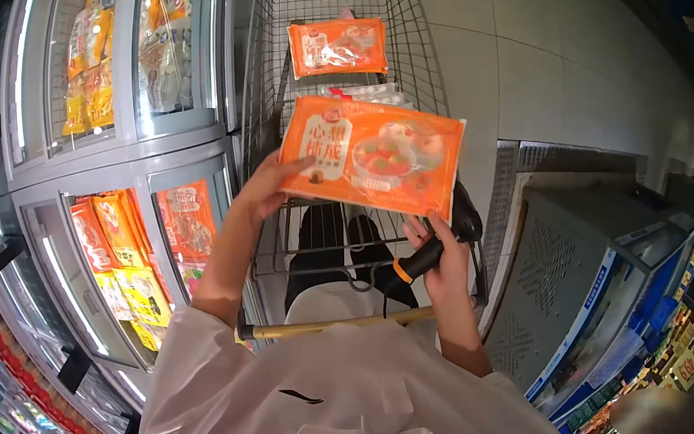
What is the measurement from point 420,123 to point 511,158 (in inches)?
55.12

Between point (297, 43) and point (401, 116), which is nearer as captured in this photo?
point (401, 116)

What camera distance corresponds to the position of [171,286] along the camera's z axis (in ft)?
1.75

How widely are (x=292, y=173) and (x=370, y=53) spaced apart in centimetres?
53.2

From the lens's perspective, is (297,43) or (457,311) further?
(297,43)

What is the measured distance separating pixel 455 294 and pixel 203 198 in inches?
25.79

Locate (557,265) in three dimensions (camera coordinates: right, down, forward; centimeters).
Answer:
(121.8, 29.5, 122.8)

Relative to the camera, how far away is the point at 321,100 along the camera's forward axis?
0.41 meters

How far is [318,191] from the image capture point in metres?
0.40

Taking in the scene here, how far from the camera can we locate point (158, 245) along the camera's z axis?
472 millimetres

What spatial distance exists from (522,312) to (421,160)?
5.842 feet

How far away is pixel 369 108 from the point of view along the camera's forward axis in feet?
1.33

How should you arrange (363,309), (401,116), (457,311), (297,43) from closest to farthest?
(457,311)
(401,116)
(363,309)
(297,43)

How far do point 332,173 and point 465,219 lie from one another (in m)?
0.20

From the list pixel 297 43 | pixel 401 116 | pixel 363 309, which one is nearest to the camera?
pixel 401 116

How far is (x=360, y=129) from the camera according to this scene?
394 millimetres

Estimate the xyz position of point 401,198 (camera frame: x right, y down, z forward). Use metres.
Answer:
(0.077, -0.026, 0.380)

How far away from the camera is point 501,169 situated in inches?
57.02

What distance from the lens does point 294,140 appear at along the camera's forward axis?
1.319 feet

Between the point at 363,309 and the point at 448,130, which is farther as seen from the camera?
the point at 363,309

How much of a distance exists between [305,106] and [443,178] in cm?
23.9

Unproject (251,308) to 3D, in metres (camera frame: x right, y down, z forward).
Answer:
(-0.293, 0.283, 0.777)

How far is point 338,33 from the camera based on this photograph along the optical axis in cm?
65.9
